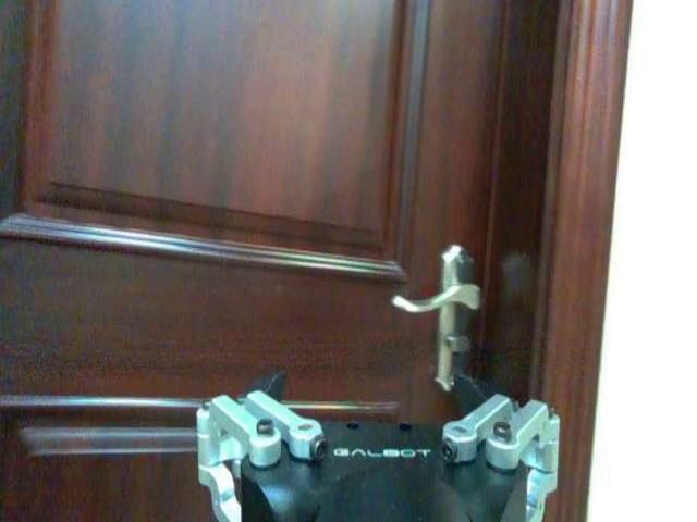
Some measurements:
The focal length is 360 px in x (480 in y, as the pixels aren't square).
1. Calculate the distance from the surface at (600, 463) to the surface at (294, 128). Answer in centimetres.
48.2
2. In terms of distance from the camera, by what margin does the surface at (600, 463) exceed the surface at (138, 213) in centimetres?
6.3
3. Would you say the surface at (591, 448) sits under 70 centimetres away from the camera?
yes
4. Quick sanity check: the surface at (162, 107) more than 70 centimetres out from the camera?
no
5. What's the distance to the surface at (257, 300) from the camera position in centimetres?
40.7
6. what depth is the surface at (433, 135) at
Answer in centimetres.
45.9
